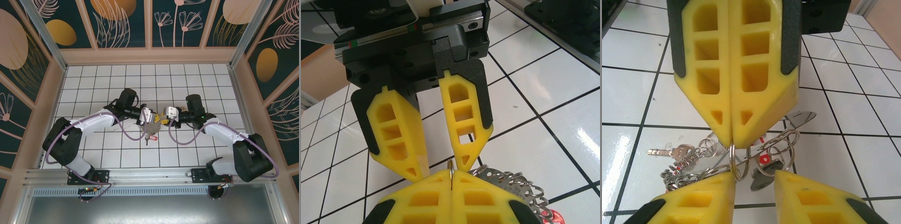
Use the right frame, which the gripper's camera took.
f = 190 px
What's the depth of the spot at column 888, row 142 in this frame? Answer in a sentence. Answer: The spot at column 888, row 142 lies at roughly 31.9 centimeters from the camera.
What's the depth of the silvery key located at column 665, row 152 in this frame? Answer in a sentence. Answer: The silvery key located at column 665, row 152 lies at roughly 22.2 centimeters from the camera.
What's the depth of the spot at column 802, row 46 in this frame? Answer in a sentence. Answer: The spot at column 802, row 46 lies at roughly 44.0 centimeters from the camera.
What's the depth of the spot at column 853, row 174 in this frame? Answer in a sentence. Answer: The spot at column 853, row 174 lies at roughly 26.5 centimeters from the camera.
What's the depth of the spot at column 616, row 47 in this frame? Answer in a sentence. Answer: The spot at column 616, row 47 lies at roughly 30.2 centimeters from the camera.
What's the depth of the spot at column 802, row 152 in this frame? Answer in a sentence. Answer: The spot at column 802, row 152 lies at roughly 26.6 centimeters from the camera.
